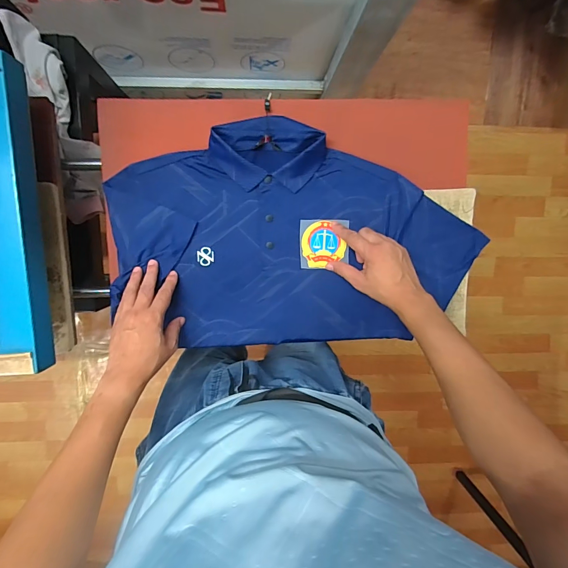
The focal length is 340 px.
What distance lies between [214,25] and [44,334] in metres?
0.826

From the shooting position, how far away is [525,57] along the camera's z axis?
138.6cm

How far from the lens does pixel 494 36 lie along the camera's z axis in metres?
1.352

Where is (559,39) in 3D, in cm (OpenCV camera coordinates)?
(105.7, -94.1, 132.5)

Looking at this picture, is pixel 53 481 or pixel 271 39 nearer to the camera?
pixel 53 481

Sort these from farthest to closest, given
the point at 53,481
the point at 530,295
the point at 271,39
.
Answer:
the point at 530,295 > the point at 271,39 > the point at 53,481

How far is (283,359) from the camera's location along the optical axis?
2.051ft

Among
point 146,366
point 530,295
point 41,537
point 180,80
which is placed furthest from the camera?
point 530,295

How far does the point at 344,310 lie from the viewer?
1.961 feet

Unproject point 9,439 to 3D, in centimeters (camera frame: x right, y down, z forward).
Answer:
(-110.7, 63.0, 139.2)

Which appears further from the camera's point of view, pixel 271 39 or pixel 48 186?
pixel 271 39

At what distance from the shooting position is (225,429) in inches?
13.55

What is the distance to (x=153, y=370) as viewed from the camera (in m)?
0.482

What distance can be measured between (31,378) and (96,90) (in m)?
1.127

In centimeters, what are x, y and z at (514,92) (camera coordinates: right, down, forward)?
(90.7, -75.3, 135.8)

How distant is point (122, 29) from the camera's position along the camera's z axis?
0.891m

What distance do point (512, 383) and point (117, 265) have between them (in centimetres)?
161.4

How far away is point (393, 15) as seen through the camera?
0.739 metres

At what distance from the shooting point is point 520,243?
144.5 centimetres

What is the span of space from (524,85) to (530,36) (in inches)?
8.22

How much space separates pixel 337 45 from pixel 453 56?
0.713m

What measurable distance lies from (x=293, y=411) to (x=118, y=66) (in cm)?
114.1

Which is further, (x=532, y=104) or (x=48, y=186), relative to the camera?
(x=532, y=104)
